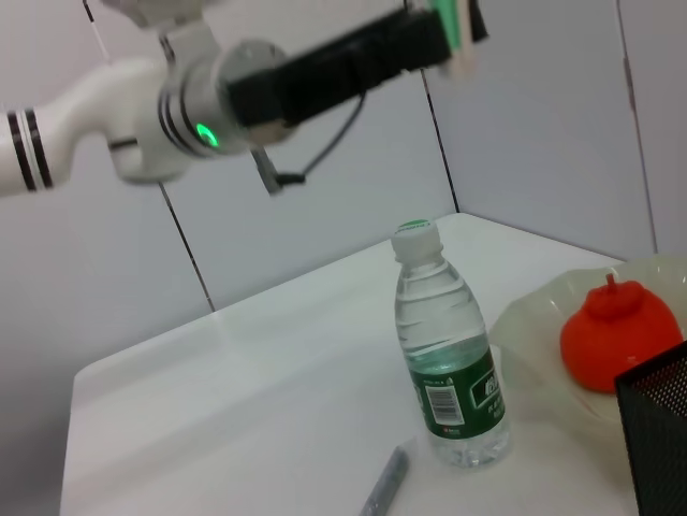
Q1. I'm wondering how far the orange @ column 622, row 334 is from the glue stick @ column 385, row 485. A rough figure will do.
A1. Approx. 20 cm.

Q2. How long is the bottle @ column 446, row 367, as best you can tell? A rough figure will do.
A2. Approx. 18 cm.

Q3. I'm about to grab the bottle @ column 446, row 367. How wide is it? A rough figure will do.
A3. Approx. 6 cm.

